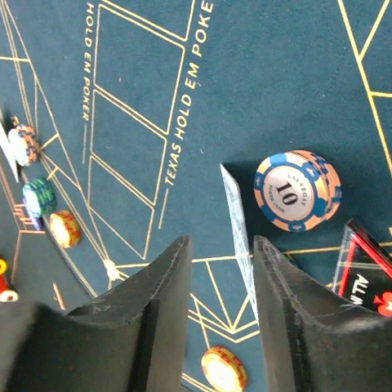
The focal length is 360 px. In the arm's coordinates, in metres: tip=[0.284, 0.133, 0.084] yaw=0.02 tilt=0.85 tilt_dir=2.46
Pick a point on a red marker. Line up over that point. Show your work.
Red marker: at (377, 282)
Going straight down, the gripper lands at: (282, 230)
Gap right in the picture ≈ 0.046 m
Gap up in the picture ≈ -0.020 m
Picture right, in the arm's axes = (cos(yaw), sin(yaw)) = (cos(0.02), sin(0.02)) = (1.000, 0.020)
Picture up, in the arm's axes = (-sin(yaw), cos(yaw)) = (-0.020, 1.000)
Move = gap right * picture right + gap up * picture up = 0.046 * (1.000, 0.020) + (-0.020) * (-0.020, 1.000) = (0.046, -0.019) m
New position = tip + move = (0.284, 0.133) + (0.046, -0.019) = (0.330, 0.114) m
Length of the move = sqrt(0.046^2 + (-0.019)^2) = 0.050 m
Lined up to begin with (within 0.02 m)? 0.050 >= 0.02, so no
